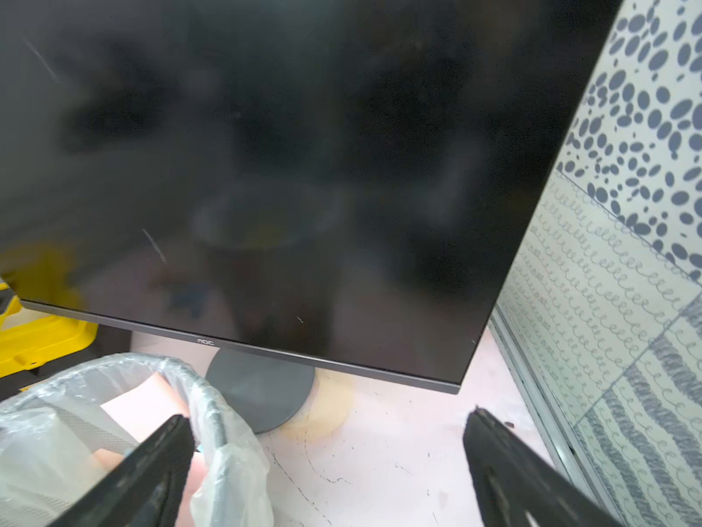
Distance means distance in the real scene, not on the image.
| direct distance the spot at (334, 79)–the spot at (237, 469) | 24.5cm |
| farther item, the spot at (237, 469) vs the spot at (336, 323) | the spot at (336, 323) |
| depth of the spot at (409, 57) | 16.6cm |
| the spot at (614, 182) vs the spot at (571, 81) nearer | the spot at (571, 81) |
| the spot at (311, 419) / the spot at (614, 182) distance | 52.4cm |
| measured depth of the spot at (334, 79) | 17.7cm |
